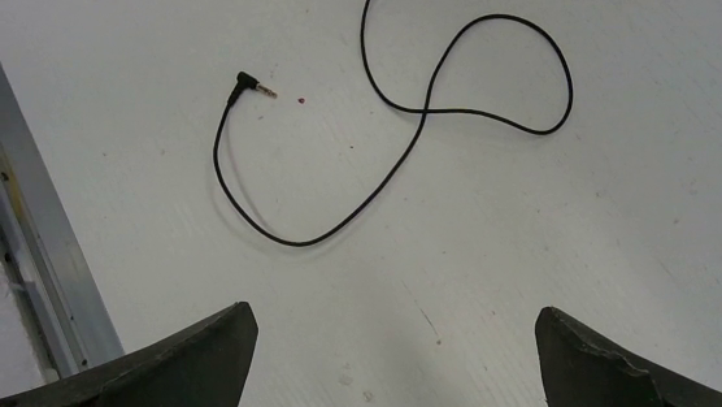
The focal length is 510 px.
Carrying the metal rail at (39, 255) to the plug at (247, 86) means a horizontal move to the right in the frame.
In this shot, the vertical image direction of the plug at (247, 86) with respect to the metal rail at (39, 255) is up.
